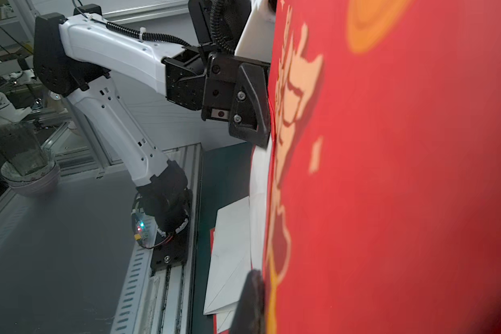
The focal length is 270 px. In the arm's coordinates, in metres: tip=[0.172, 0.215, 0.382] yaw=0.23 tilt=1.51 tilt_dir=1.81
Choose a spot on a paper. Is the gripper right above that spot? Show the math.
Paper: at (231, 259)
Spot straight below the gripper: below the image
Gap right in the image ≈ -0.086 m
Gap up in the image ≈ 0.252 m
Image right, in the arm's axes = (cos(yaw), sin(yaw)) = (cos(0.23), sin(0.23)) = (0.974, 0.228)
Image up, in the arm's axes = (-sin(yaw), cos(yaw)) = (-0.228, 0.974)
Move = gap right × image right + gap up × image up = -0.086 × (0.974, 0.228) + 0.252 × (-0.228, 0.974) = (-0.141, 0.226) m
Goal = tip + move = (0.172, 0.215) + (-0.141, 0.226) = (0.031, 0.441) m
Length of the move = √((-0.141)² + 0.226²) = 0.266 m
Lined up (within 0.02 m)? 0.266 ≥ 0.02, so no
